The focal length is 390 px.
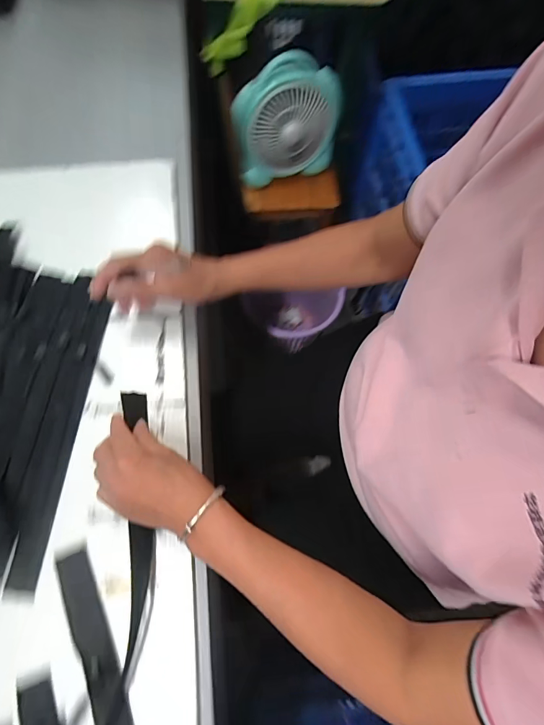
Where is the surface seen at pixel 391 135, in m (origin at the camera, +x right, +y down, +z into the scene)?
(0.266, -0.507, 0.873)

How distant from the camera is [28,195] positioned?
0.574 m

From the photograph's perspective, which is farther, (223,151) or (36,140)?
(223,151)

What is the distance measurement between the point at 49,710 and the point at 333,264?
0.521 metres

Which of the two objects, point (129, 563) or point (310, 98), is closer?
point (129, 563)

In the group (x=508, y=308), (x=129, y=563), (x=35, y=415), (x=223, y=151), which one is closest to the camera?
(x=508, y=308)

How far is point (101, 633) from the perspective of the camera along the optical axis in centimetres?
40.5

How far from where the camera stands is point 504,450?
247 mm

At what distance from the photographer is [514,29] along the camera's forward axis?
1.212m

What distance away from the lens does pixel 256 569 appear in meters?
0.330

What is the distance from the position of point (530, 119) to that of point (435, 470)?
0.785 feet

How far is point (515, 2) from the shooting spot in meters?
1.198

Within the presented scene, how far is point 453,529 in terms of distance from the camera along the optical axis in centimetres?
27.5

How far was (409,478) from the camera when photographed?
1.060 ft

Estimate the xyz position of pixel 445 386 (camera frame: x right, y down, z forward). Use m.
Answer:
(0.134, 0.018, 0.302)

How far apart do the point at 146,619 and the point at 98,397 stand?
0.756ft

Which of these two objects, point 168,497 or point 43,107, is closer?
point 168,497

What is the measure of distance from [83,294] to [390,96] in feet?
2.561

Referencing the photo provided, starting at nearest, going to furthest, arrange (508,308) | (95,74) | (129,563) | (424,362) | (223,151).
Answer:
(508,308), (424,362), (129,563), (95,74), (223,151)

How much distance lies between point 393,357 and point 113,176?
49.8cm

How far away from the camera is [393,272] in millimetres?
467

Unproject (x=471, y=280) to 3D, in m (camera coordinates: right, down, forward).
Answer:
(0.143, -0.059, 0.280)

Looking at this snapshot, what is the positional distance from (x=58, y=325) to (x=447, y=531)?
1.493ft
